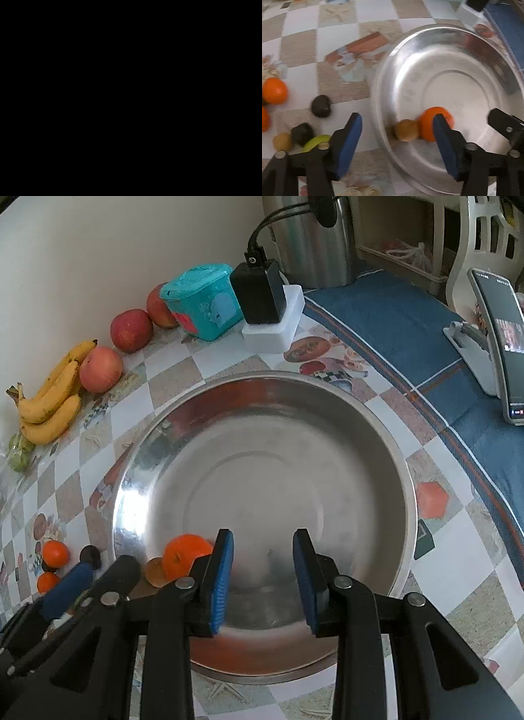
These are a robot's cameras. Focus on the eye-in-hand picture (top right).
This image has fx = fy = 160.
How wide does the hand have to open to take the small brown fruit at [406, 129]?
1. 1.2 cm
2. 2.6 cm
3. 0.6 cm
2
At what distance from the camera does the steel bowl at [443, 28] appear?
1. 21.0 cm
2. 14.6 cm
1
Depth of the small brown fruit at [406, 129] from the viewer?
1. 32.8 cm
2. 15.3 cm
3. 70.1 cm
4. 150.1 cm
2
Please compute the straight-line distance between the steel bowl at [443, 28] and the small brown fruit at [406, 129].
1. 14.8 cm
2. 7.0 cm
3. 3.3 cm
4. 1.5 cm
1
